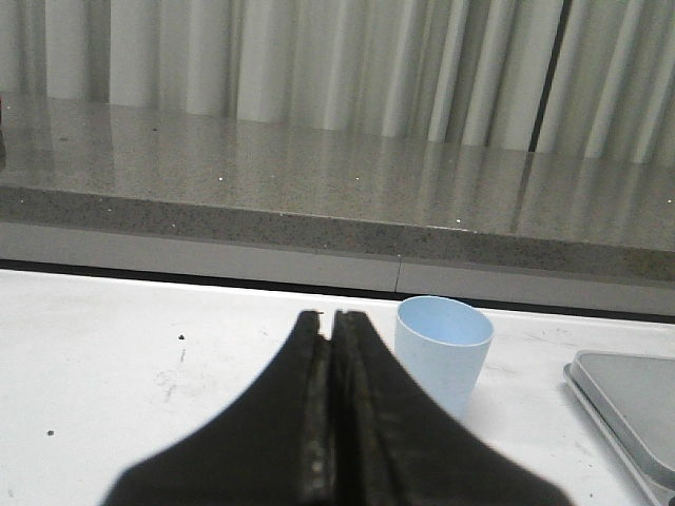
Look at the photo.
The spot at [547, 155] lies at roughly 117.8 centimeters from the camera.
The spot at [537, 88] appears at a camera distance of 115.9 centimeters.
Looking through the camera, the spot at [30, 51] is about 110.8 centimeters away.
From the lens, the spot at [52, 346] is about 45.3 centimeters away.
In this image, the depth of the spot at [470, 95] is roughly 117.4 centimeters.
